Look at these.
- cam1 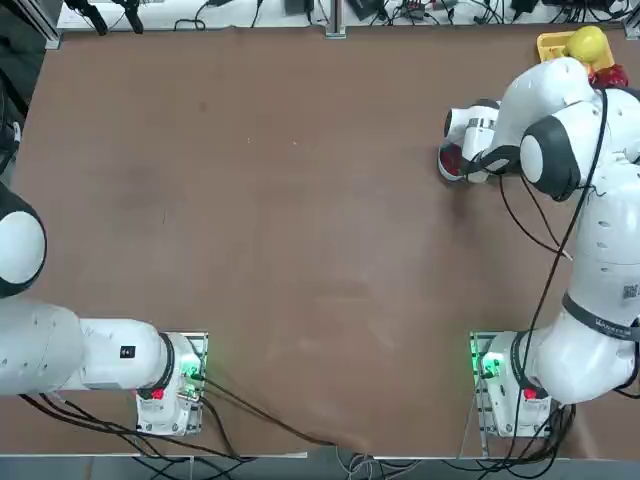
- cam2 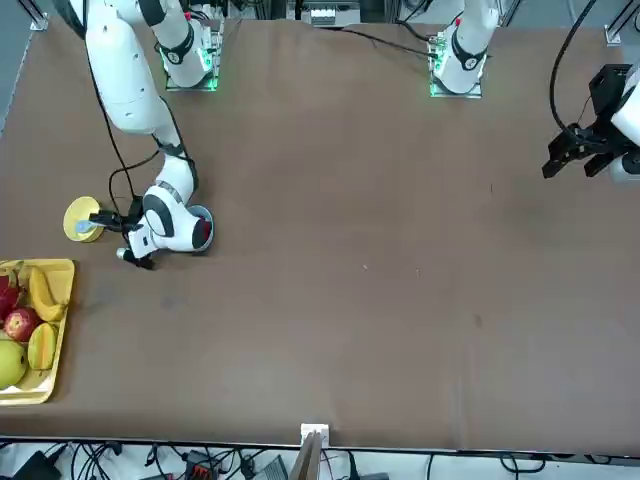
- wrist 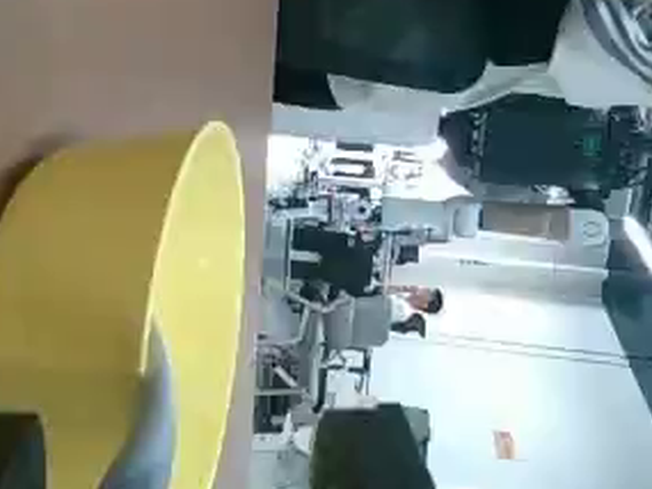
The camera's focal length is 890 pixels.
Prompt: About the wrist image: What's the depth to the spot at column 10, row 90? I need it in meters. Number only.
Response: 0.21

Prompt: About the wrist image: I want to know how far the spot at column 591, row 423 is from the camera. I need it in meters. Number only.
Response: 6.36

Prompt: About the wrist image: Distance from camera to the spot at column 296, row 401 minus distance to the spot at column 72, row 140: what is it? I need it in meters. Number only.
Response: 5.37

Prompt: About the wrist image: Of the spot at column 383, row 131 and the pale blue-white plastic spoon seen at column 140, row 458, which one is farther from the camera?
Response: spot at column 383, row 131

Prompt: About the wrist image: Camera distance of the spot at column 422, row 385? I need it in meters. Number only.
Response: 6.41

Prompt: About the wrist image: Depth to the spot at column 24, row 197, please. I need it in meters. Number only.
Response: 0.21

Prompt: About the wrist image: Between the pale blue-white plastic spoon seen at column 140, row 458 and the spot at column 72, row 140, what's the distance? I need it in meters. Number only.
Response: 0.13

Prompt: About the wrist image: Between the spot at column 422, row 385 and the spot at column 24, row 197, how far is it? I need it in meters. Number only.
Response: 6.33

